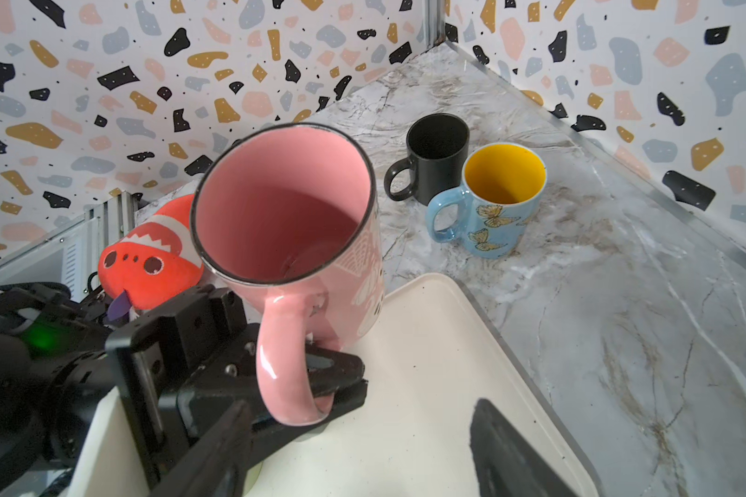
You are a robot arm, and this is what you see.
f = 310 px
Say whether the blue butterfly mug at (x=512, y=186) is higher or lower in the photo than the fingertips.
higher
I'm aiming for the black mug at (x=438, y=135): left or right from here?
right
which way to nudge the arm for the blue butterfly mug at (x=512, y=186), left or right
right
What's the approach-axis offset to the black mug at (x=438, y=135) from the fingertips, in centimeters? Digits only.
40.2
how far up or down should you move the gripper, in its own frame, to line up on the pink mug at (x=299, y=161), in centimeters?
up: 4.4
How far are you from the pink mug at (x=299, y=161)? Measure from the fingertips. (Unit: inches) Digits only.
5.0
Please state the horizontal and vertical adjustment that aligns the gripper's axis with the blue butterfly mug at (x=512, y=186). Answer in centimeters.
right: 18.8 and down: 3.1
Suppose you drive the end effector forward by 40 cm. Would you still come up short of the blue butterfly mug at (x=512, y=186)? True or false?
false
